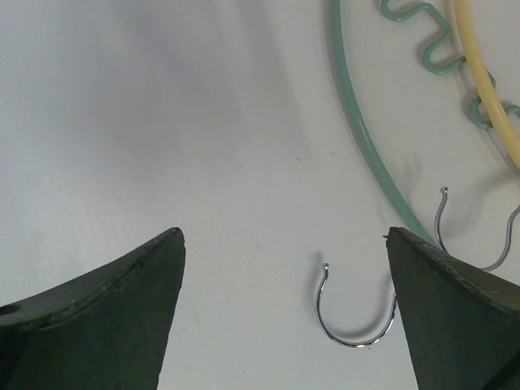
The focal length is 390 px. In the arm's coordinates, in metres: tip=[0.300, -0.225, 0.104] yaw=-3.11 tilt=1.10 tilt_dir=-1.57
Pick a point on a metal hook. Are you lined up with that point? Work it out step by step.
Metal hook: pixel (373, 341)
Going straight down, the gripper lands at: (279, 251)
Gap right in the picture ≈ 0.057 m
Gap up in the picture ≈ -0.054 m
Picture right, in the arm's axes = (cos(yaw), sin(yaw)) = (cos(-3.11), sin(-3.11)) = (-1.000, -0.032)
Picture up, in the arm's axes = (-sin(yaw), cos(yaw)) = (0.032, -1.000)
Move = gap right × picture right + gap up × picture up = 0.057 × (-1.000, -0.032) + (-0.054) × (0.032, -1.000) = (-0.059, 0.052) m
Target = tip + move = (0.300, -0.225) + (-0.059, 0.052) = (0.241, -0.173) m
Distance to move = √((-0.059)² + 0.052²) = 0.079 m
Lined up (within 0.02 m)? 0.079 ≥ 0.02, so no
